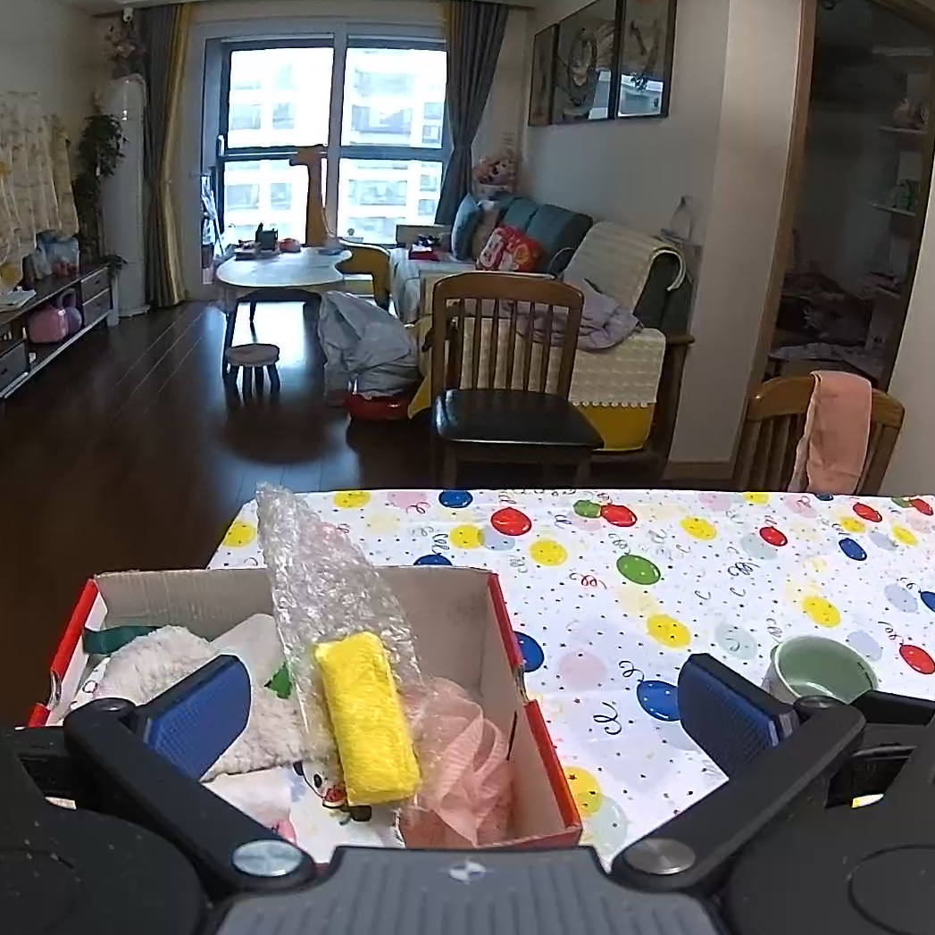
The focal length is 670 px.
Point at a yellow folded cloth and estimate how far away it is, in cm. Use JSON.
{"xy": [367, 727], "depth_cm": 32.4}
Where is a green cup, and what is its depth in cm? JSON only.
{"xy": [824, 669], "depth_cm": 44.6}
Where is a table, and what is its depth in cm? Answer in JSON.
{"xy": [696, 567], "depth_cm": 65.8}
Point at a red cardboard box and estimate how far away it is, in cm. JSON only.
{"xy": [534, 710], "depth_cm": 34.2}
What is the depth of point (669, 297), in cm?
215.9
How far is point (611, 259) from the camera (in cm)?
232.7
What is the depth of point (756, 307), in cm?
218.4
